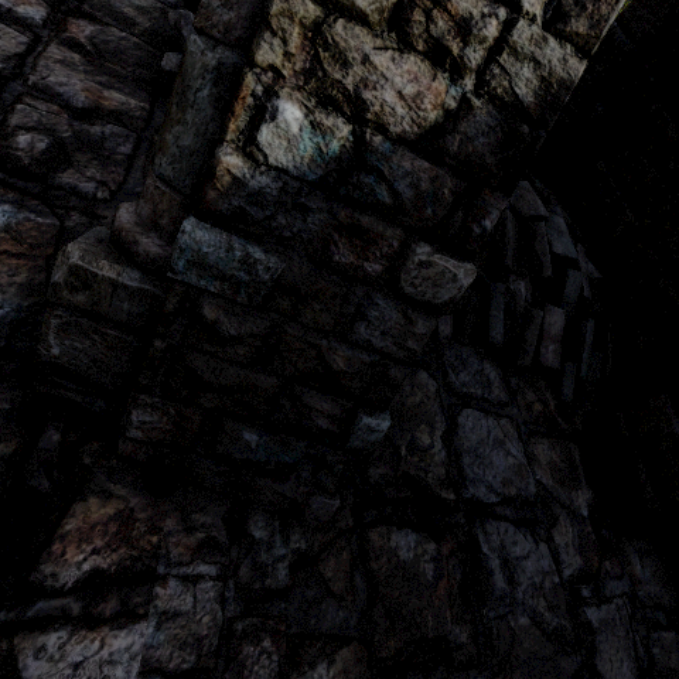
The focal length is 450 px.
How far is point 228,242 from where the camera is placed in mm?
2031

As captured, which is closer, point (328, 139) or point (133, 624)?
point (328, 139)

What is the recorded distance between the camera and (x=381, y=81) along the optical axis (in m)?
1.78

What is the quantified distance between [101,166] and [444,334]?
3.24m

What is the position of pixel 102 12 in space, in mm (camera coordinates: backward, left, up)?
(-4262, 2295, 3201)

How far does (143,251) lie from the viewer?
2.26 meters

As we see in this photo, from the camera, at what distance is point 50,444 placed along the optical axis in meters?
2.49

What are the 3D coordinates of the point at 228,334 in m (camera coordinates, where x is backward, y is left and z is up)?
(-2.28, 0.54, 0.04)

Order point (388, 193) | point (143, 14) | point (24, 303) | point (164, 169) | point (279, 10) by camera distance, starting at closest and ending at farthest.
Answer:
point (279, 10) < point (388, 193) < point (164, 169) < point (24, 303) < point (143, 14)

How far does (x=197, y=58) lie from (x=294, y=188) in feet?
2.60

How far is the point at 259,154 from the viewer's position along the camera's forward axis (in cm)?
189

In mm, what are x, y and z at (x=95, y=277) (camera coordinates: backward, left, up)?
(-2252, 1183, 314)

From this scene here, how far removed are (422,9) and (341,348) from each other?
1.55 metres

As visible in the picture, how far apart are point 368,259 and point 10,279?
217cm

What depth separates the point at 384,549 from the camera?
10.3 feet

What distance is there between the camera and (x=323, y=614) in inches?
109

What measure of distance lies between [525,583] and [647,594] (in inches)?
62.8

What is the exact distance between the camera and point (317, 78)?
5.78 ft

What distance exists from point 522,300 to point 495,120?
10.7ft

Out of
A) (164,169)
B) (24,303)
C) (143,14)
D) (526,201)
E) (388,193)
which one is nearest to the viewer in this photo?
(388,193)

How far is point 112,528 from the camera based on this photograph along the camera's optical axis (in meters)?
2.46

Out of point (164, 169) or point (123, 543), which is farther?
point (123, 543)
